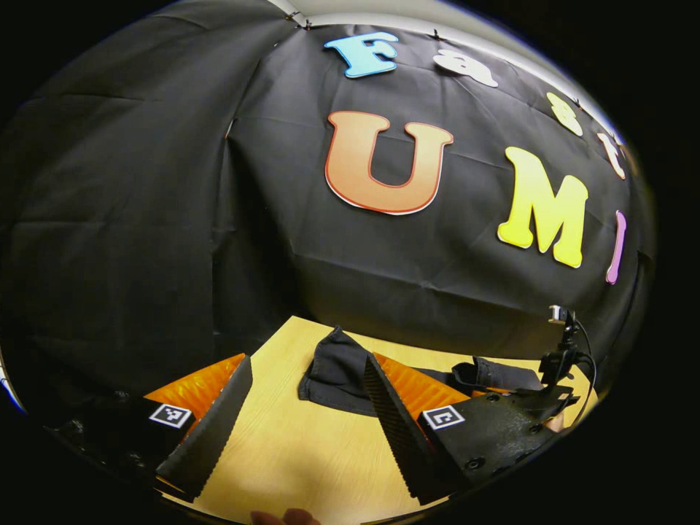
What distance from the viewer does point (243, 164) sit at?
0.47 metres

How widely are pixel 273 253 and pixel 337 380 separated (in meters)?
0.36

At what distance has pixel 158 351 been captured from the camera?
37.3 cm

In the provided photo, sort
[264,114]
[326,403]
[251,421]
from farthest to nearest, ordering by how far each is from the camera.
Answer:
[264,114]
[326,403]
[251,421]

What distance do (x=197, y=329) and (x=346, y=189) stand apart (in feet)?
1.78

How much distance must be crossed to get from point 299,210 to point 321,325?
330 millimetres

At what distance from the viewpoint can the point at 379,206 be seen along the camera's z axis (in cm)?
51.2

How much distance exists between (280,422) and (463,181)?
64.7 cm

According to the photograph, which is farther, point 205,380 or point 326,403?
point 326,403

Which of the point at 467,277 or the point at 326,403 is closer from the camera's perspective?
the point at 326,403

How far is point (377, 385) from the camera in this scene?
11.0 centimetres

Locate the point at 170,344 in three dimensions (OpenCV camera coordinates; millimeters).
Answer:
(-425, 228, 406)

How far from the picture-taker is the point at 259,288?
1.883 ft

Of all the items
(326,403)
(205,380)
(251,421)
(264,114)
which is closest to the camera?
(205,380)

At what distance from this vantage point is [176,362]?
1.374ft

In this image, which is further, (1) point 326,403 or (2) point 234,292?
(2) point 234,292

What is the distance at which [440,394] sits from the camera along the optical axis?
3.43 inches

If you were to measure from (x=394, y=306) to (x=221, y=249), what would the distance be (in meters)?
0.46

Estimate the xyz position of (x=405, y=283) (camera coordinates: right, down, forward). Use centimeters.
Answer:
(13.0, 5.4, 52.9)

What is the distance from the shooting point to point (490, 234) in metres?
0.48

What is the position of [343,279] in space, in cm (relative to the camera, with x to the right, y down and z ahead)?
(-1.4, 4.5, 54.1)

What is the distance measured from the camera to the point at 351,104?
0.49 m

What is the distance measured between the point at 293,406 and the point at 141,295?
39.2cm
